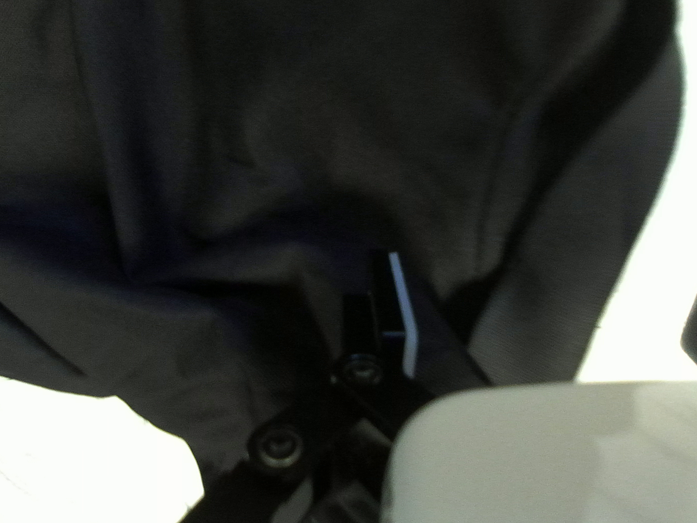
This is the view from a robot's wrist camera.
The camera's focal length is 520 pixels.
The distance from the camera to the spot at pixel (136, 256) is 20.1 centimetres.
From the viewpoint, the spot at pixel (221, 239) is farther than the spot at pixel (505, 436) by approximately 12.3 centimetres.
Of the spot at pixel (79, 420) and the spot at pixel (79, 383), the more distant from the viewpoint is the spot at pixel (79, 420).
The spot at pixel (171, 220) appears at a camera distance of 20.3 centimetres.
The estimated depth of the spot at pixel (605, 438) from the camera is 7.5 centimetres.
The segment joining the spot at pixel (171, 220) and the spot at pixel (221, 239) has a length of 2.3 centimetres.
